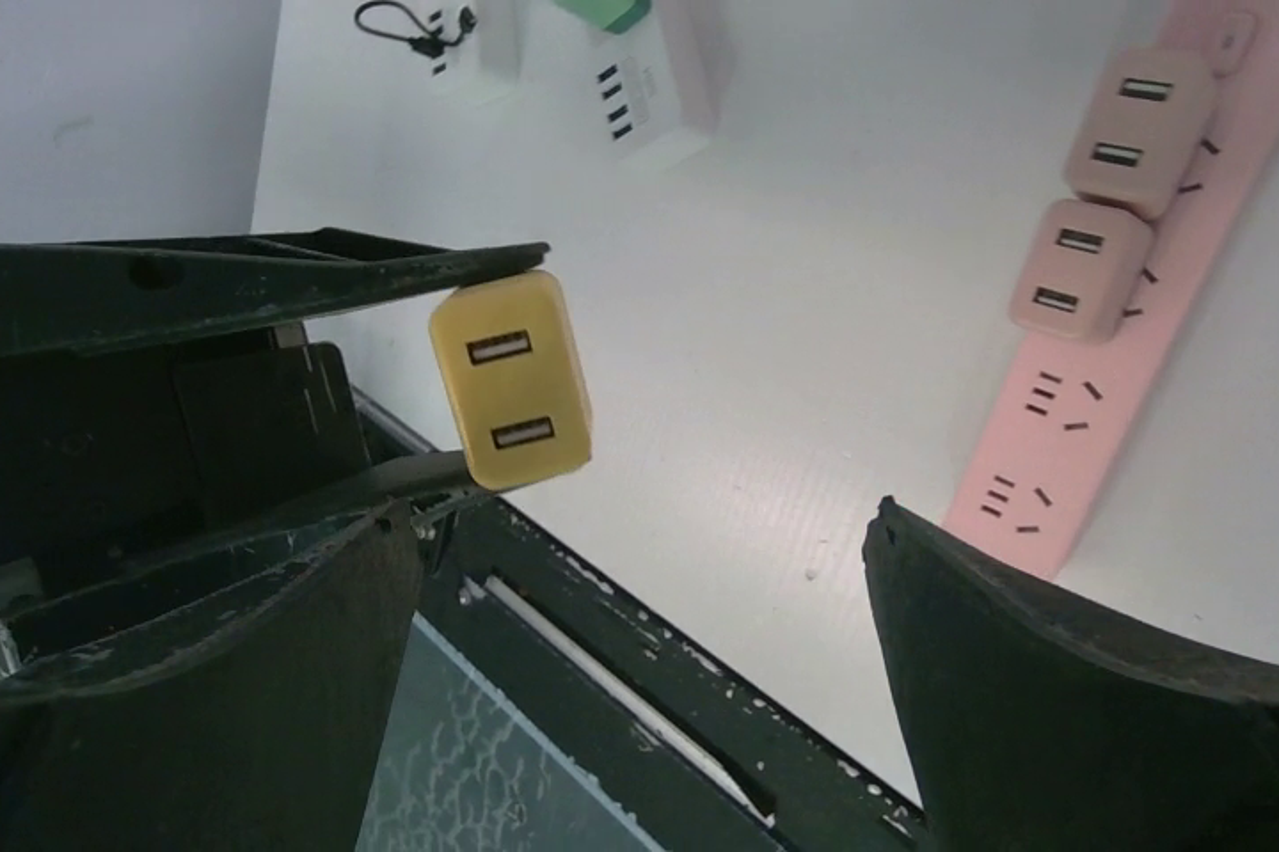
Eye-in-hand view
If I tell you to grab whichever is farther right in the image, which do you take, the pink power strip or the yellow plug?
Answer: the pink power strip
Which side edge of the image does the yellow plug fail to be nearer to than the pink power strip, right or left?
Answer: right
